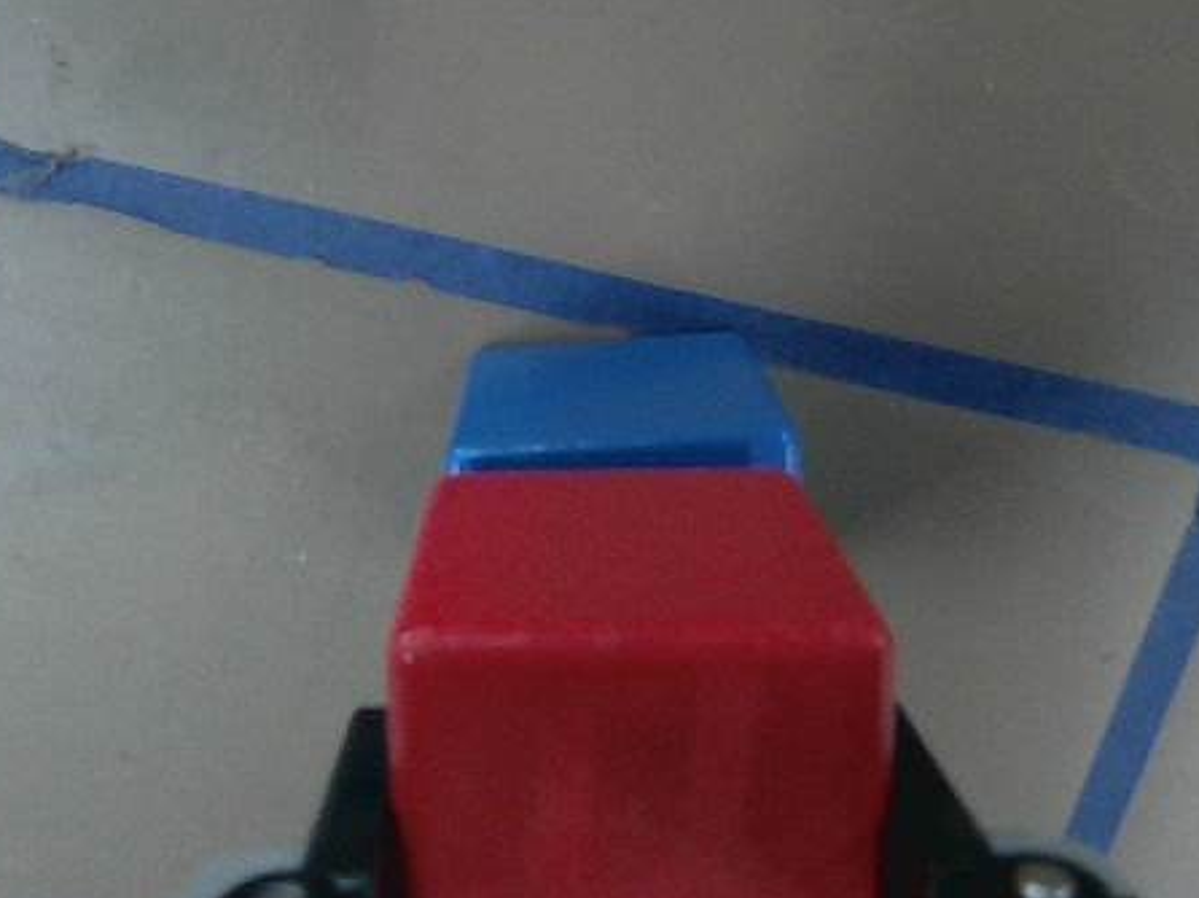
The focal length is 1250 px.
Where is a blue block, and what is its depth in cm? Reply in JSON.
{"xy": [619, 410], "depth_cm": 18.5}
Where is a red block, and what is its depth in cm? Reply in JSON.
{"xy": [646, 697], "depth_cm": 12.5}
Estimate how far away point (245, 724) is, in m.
0.243
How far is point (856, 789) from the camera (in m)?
0.126
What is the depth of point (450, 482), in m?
0.167
